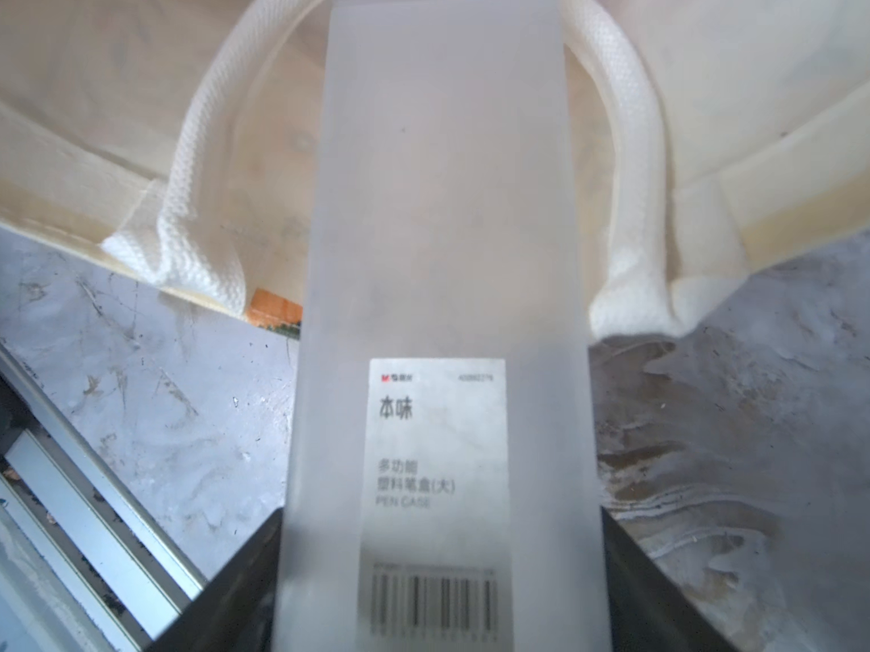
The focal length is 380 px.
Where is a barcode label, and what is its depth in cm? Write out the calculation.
Location: (445, 603)
Opposite edges: (369, 602), (497, 606)
Size in the image = √((497 − 369)² + (606 − 602)²) = 128 px
Real size ≈ 2.5 cm
Depth = focal length × real size / size in the image = 380 × 2.5 / 128 = 7.4 cm
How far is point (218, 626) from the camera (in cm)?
6.3
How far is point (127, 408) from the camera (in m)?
0.240
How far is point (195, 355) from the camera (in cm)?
23.9
